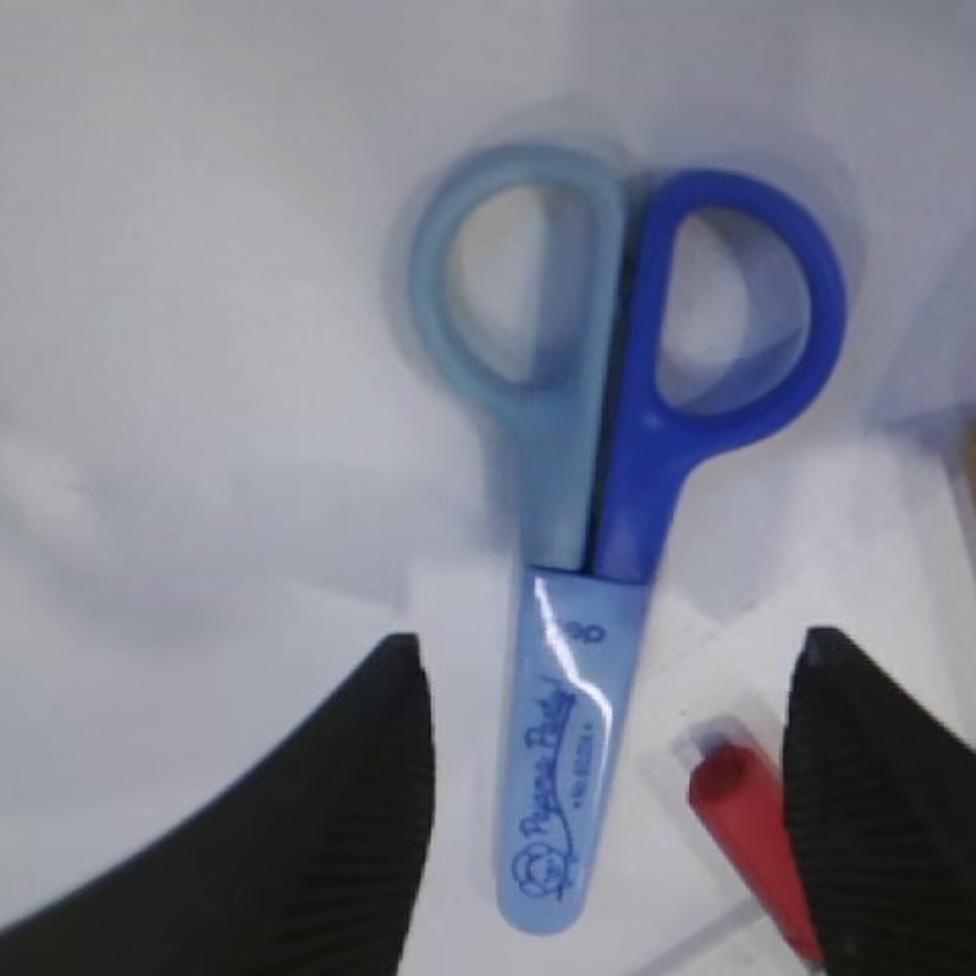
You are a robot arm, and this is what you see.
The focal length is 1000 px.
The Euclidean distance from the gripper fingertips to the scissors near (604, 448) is 27 mm.
